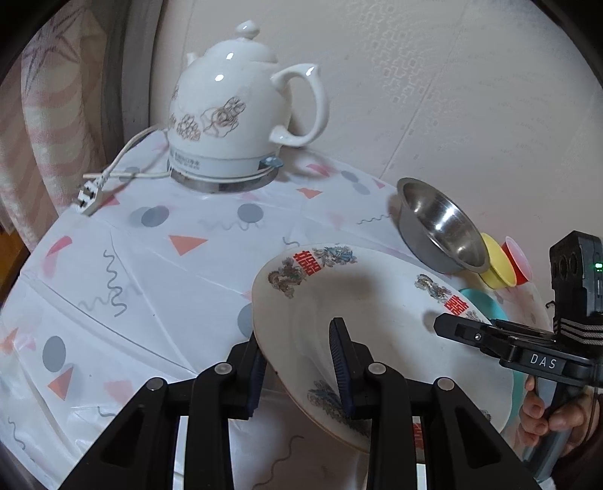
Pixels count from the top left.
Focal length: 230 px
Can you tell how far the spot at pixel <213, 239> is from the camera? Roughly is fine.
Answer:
About 0.20 metres.
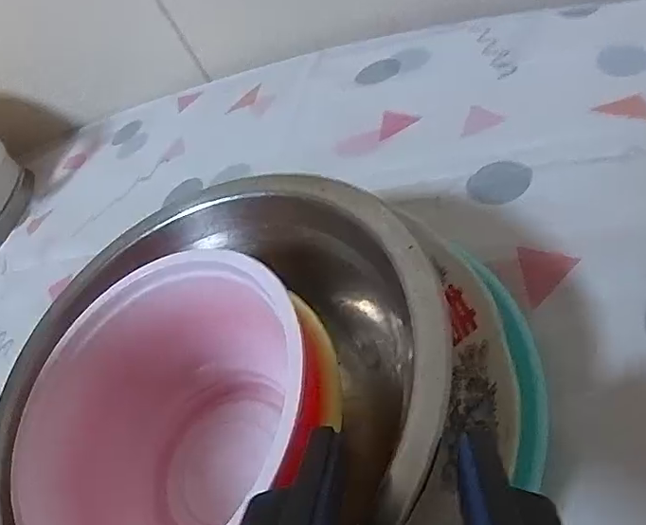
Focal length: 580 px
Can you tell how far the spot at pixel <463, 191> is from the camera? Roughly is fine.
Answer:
About 0.26 metres.
